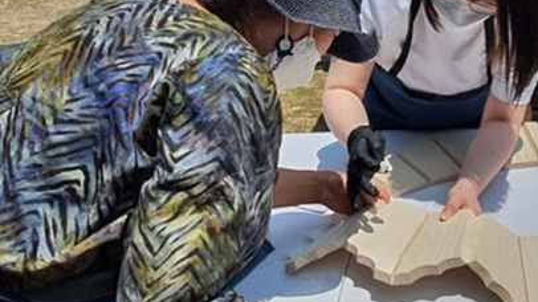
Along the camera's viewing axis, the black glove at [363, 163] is 7.0ft out.
